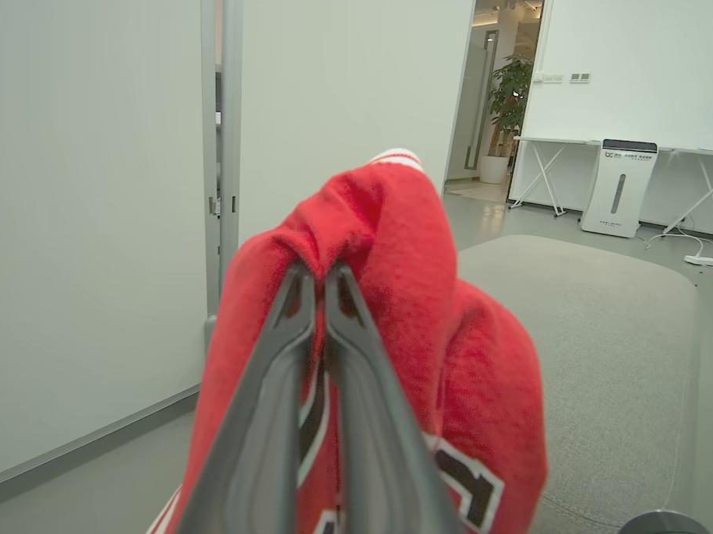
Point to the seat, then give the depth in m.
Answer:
[603, 317], 0.696 m

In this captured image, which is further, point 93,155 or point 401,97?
point 401,97

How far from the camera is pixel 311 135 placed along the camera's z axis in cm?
86.4

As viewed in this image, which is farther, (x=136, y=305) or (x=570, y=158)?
(x=570, y=158)

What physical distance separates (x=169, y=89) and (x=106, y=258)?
0.302 meters

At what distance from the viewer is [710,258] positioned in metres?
2.495

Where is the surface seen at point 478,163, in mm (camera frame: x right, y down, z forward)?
(1453, -1249, 4742)

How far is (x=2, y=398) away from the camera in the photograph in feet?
1.666

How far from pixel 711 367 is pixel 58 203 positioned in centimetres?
185.9

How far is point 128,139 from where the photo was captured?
1.832ft

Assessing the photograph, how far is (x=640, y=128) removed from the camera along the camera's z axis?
300.0cm

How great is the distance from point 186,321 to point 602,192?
2.993 metres

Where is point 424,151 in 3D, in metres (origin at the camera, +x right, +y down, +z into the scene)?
(0.225, -0.387, 1.291)

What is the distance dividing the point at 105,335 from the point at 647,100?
3.726 meters

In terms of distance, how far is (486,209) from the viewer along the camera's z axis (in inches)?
140.74

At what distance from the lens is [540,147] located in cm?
352.6

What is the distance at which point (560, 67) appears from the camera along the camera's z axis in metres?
3.362

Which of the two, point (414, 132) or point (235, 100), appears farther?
point (414, 132)
